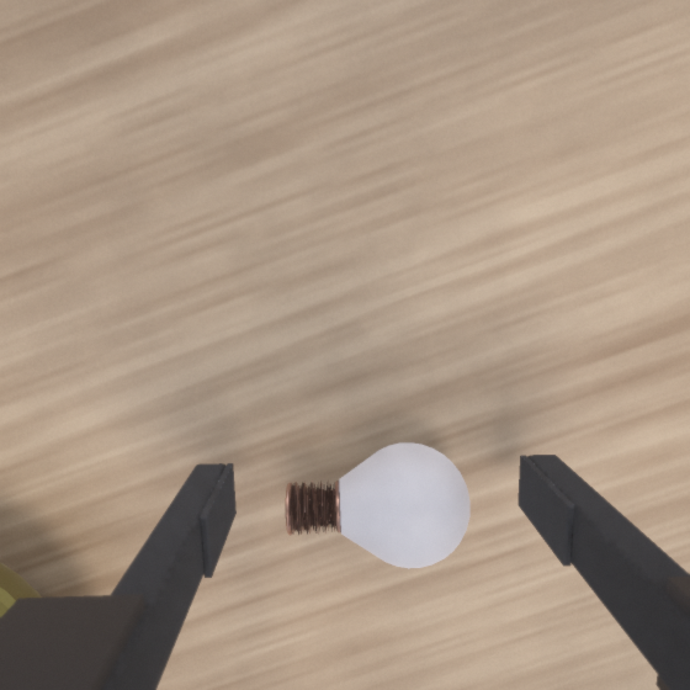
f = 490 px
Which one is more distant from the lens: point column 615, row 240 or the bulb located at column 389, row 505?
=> Point column 615, row 240 is more distant.
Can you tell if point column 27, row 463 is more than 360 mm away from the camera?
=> Nope.
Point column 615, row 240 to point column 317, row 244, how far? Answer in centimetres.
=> Roughly 8.4 cm.
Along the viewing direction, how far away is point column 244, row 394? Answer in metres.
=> Somewhere near 0.143 m.
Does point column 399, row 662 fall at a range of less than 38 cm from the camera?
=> Yep.
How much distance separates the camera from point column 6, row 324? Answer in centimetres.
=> That's 13.9 cm.
